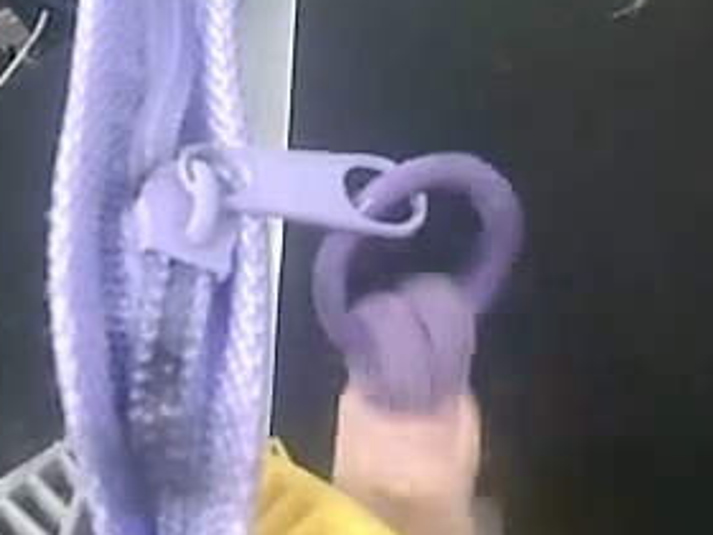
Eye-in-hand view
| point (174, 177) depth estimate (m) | 0.111 |
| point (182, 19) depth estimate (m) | 0.123 |
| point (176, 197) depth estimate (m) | 0.110 |
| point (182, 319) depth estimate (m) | 0.113 |
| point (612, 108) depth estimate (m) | 0.360 |
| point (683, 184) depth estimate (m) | 0.334 |
